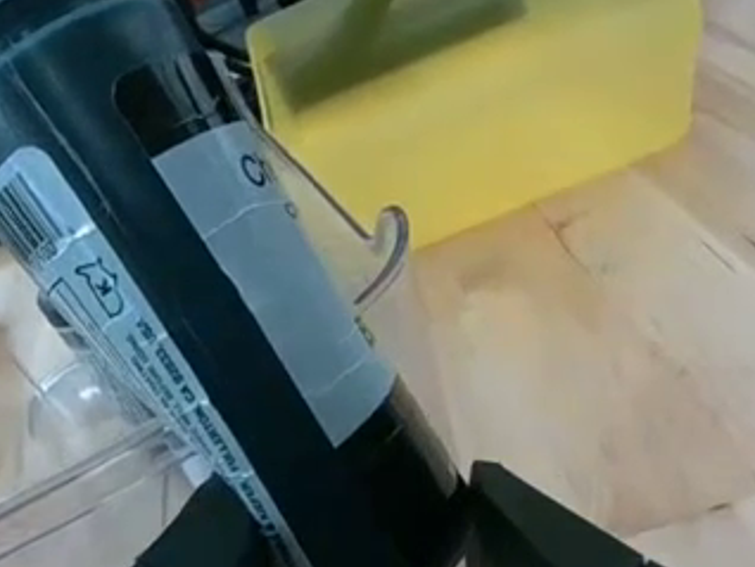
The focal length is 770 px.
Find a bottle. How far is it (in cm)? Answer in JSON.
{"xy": [96, 145], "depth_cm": 8.2}
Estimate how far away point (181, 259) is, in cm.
8.3
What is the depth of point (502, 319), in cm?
28.8
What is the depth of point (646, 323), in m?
0.257
